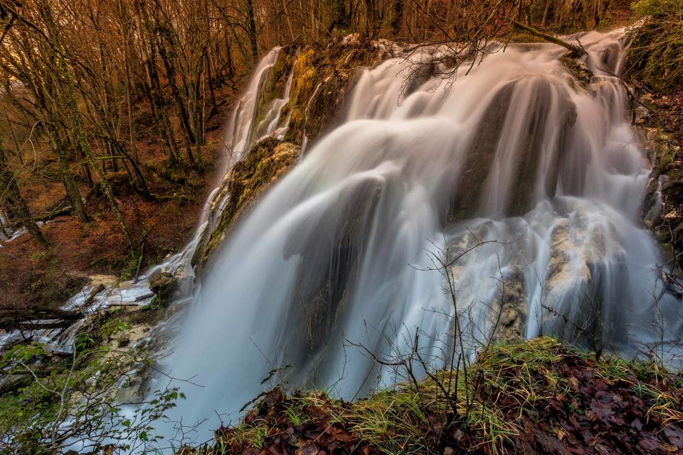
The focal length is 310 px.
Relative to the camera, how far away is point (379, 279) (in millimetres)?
4876

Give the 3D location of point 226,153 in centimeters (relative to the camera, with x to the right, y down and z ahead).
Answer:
(-460, -295, 1238)

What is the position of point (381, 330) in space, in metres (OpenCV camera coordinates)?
(0.58, 1.50, 4.47)

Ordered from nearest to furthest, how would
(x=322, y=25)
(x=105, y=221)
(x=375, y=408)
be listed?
1. (x=375, y=408)
2. (x=105, y=221)
3. (x=322, y=25)

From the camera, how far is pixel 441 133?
6.17m

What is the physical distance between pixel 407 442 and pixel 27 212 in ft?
40.7

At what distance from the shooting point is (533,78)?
594 centimetres

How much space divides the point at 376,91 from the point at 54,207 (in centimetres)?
1333

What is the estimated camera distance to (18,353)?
353 centimetres

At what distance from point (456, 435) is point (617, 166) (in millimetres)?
6192

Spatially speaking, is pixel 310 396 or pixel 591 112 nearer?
pixel 310 396

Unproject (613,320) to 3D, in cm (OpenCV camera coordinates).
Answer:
(358, 123, 403)

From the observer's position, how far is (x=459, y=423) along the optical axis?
2030mm

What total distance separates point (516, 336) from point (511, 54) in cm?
706

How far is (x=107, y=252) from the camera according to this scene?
356 inches

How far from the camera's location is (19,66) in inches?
336

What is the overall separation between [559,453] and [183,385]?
16.0 feet

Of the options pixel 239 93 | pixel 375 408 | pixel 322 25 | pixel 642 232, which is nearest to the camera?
pixel 375 408

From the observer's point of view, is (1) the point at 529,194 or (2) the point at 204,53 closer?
(1) the point at 529,194

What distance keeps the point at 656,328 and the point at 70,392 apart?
6526mm

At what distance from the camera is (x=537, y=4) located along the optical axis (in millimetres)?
14573

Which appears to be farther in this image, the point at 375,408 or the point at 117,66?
the point at 117,66

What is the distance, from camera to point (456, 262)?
4.63 meters
